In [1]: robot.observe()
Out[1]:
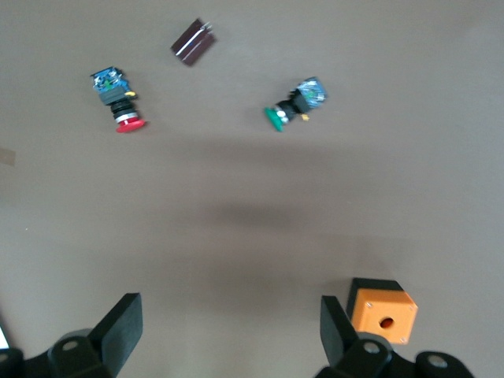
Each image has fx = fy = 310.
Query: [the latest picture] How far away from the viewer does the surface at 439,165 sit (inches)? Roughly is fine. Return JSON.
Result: {"value_in": 17}
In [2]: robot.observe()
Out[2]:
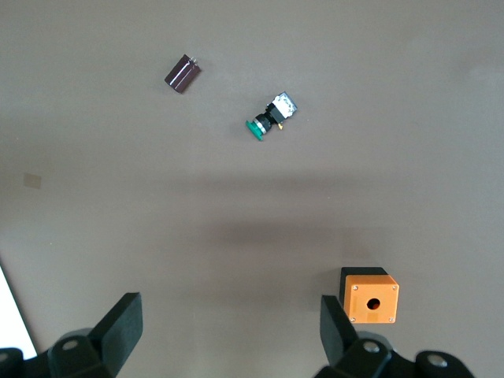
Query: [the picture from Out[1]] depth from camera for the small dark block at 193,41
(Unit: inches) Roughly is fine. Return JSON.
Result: {"value_in": 15}
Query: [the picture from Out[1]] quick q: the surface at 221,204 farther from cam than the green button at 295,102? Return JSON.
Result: {"value": true}
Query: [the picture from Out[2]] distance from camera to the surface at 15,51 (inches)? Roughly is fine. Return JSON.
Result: {"value_in": 19}
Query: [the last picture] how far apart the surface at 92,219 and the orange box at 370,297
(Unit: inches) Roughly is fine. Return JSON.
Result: {"value_in": 19}
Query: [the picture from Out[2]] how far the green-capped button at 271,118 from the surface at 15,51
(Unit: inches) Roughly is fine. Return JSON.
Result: {"value_in": 16}
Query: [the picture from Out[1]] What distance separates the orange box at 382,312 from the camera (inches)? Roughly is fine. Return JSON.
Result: {"value_in": 18}
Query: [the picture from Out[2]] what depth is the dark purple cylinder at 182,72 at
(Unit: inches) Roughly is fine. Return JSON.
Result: {"value_in": 18}
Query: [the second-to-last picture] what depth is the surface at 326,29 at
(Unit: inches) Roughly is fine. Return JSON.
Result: {"value_in": 15}
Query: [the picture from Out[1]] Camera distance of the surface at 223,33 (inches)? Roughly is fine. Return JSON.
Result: {"value_in": 15}
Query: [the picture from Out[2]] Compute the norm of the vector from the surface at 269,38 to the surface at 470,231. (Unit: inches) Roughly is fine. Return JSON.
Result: {"value_in": 19}
